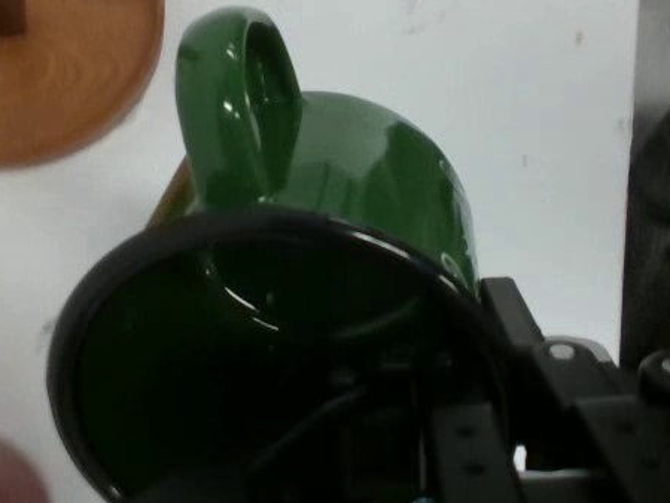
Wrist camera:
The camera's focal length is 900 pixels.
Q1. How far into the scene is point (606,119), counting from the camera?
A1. 41.8 centimetres

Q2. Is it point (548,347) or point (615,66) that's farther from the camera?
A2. point (615,66)

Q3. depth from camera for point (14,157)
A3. 39.0 centimetres

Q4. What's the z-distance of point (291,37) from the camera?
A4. 42.2 centimetres

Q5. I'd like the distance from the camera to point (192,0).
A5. 42.3 centimetres

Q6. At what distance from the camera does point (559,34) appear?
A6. 42.8 centimetres

